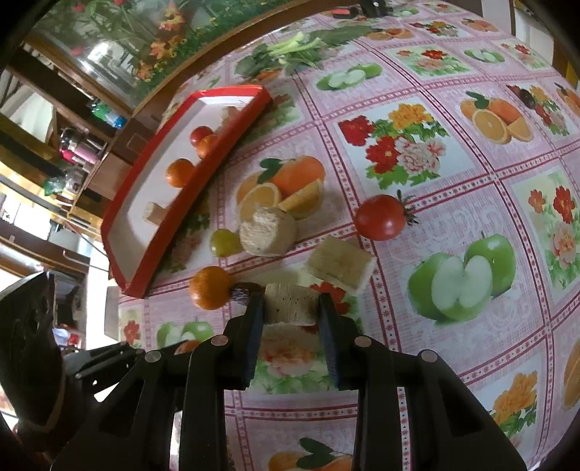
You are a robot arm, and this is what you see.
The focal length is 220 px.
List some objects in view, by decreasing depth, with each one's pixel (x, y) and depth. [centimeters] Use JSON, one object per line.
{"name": "red and white tray", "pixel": [135, 246], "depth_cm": 25.6}
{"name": "red tomato", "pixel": [199, 133], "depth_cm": 23.5}
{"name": "red tomato", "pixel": [203, 148], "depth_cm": 22.3}
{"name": "orange tangerine", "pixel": [266, 195], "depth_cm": 19.5}
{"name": "orange tangerine", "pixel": [294, 174], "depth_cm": 19.0}
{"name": "green grape", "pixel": [224, 243], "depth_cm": 17.8}
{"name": "orange tangerine", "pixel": [303, 203], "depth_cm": 17.6}
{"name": "orange tangerine", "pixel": [209, 287], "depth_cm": 15.4}
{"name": "red tomato", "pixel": [380, 217], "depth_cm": 12.1}

